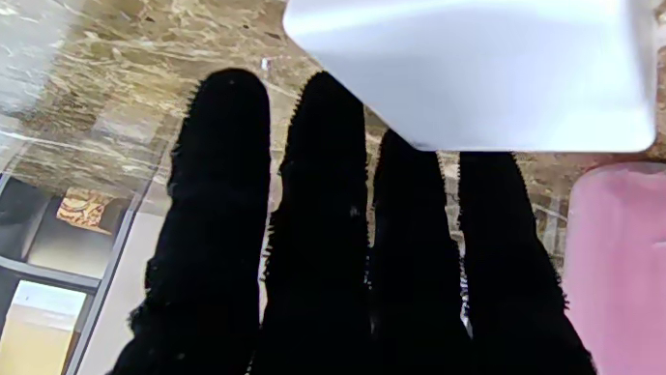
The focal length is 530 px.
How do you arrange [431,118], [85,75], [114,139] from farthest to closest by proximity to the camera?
[114,139]
[85,75]
[431,118]

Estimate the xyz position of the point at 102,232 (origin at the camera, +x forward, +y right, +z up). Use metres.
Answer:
(0.708, -0.271, -0.050)

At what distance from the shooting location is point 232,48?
179 mm

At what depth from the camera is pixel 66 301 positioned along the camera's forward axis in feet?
2.293

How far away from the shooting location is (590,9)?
0.065 metres

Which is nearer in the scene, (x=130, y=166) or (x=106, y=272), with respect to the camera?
(x=130, y=166)

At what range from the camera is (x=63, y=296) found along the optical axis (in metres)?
0.701

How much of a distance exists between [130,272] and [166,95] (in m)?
0.507

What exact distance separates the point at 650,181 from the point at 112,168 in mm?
378

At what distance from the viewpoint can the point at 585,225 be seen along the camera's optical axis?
0.182 meters

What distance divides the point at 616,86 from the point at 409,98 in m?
0.039

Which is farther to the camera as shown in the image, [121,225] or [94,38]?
[121,225]

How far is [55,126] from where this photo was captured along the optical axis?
34.3 centimetres

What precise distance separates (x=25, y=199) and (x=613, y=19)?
770 millimetres

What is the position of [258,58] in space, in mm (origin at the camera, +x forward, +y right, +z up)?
(180, -24, 44)

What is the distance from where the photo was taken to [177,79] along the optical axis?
218 millimetres

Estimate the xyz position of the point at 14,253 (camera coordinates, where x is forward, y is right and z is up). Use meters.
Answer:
(0.714, -0.370, -0.073)

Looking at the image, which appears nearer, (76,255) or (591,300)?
(591,300)

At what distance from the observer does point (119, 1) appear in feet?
0.553

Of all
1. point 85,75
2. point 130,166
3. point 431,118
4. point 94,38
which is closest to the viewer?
point 431,118

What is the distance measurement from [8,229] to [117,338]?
190 mm

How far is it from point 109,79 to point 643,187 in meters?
0.215

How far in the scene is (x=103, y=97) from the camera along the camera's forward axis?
26.5 centimetres
